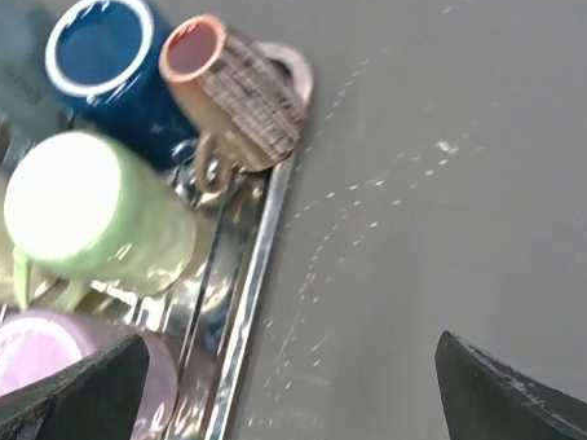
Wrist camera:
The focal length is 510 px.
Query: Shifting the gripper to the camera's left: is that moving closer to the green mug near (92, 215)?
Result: yes
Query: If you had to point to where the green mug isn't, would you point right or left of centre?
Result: right
